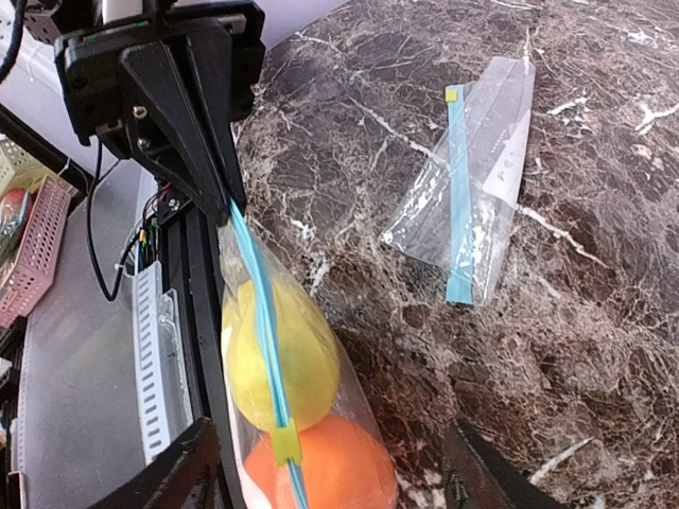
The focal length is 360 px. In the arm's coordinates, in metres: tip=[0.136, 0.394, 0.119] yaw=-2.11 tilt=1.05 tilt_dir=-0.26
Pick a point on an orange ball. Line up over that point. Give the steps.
Orange ball: at (347, 469)
Where the gripper would land: (419, 442)
Gap right in the picture ≈ -0.011 m
Gap up in the picture ≈ -0.011 m
Picture right, in the arm's axes = (cos(yaw), sin(yaw)) = (cos(-2.11), sin(-2.11)) = (-0.513, -0.858)
Picture up, in the arm's axes = (-sin(yaw), cos(yaw)) = (0.858, -0.513)
Move = gap right · picture right + gap up · picture up = -0.011 · (-0.513, -0.858) + (-0.011) · (0.858, -0.513) = (-0.004, 0.015) m
Goal = tip + move = (0.136, 0.394) + (-0.004, 0.015) = (0.132, 0.409) m
Distance to move = √((-0.004)² + 0.015²) = 0.016 m
Lined up to begin with (within 0.02 m)? 0.016 < 0.02, so yes
